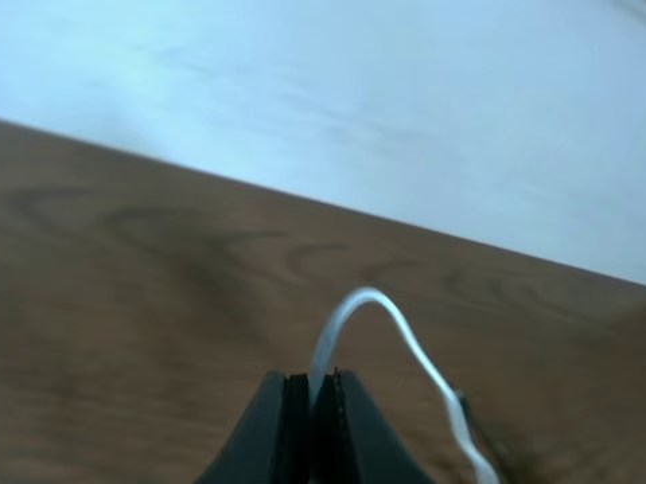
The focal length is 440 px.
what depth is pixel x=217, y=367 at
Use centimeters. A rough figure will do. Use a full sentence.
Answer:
In camera coordinates, pixel x=217, y=367 has a depth of 42 cm.
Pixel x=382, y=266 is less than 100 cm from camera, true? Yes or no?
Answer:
yes
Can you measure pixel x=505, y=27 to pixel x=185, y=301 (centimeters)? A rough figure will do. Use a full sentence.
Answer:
Measured point to point, pixel x=505, y=27 and pixel x=185, y=301 are 42 cm apart.
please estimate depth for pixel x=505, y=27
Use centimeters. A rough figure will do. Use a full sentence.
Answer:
Seen from the camera, pixel x=505, y=27 lies at a depth of 43 cm.
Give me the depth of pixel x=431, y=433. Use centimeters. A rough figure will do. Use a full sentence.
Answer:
In this image, the depth of pixel x=431, y=433 is roughly 48 cm.
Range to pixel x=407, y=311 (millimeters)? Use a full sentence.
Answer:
The distance between the lens and pixel x=407, y=311 is 567 mm.
